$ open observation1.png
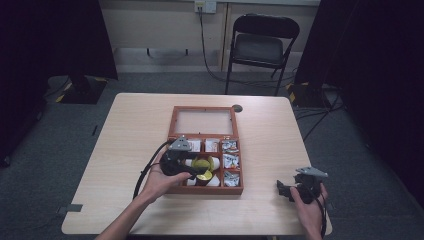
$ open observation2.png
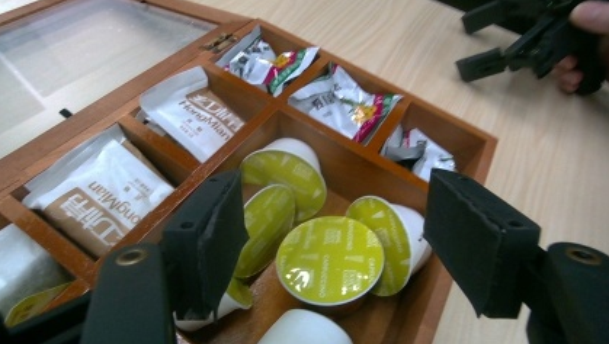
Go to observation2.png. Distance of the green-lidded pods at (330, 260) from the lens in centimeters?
15.4
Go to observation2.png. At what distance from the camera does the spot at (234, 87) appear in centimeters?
20.1
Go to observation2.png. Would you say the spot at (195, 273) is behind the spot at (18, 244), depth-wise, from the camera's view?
no
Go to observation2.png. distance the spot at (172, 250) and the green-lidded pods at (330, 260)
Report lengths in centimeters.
9.9
